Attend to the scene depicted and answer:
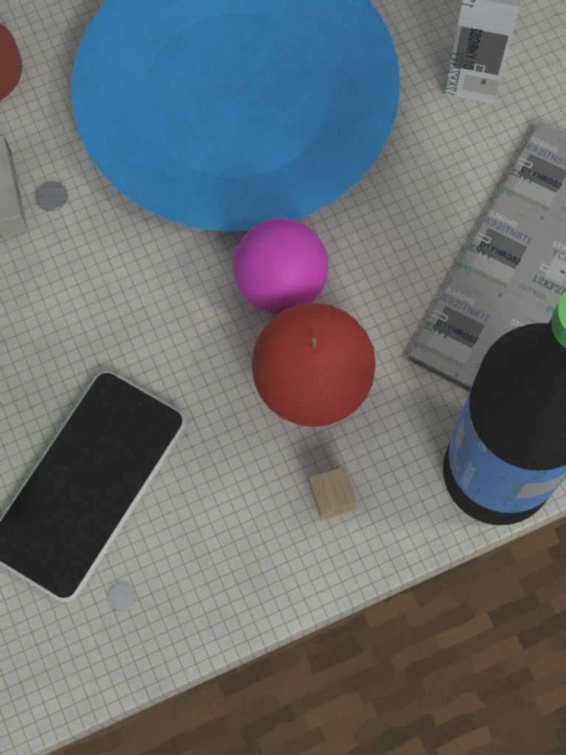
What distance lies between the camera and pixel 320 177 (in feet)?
3.091

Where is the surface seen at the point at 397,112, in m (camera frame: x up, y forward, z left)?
(0.200, 0.973, -0.087)

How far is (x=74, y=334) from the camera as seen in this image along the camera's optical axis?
36.26 inches

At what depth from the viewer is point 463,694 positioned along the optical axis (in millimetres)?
1661

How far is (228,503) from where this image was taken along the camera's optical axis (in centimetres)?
88.0

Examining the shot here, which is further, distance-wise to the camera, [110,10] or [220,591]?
[110,10]

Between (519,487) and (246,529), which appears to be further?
(246,529)

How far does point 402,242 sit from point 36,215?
0.885ft

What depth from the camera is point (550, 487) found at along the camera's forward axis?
0.787 meters

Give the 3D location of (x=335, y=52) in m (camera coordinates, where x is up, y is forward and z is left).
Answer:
(0.247, 0.982, -0.040)

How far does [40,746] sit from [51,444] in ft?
0.654

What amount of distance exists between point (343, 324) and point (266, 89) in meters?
0.231

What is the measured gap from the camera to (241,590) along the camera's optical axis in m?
0.862

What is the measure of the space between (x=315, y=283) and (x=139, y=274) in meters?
0.138

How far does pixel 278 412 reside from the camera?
2.809 ft

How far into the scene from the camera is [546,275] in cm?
91.8

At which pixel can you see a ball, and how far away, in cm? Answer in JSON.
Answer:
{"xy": [280, 265], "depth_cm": 86.6}

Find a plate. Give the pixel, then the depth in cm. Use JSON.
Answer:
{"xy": [235, 104], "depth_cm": 97.3}

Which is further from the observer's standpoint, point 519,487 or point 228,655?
point 228,655
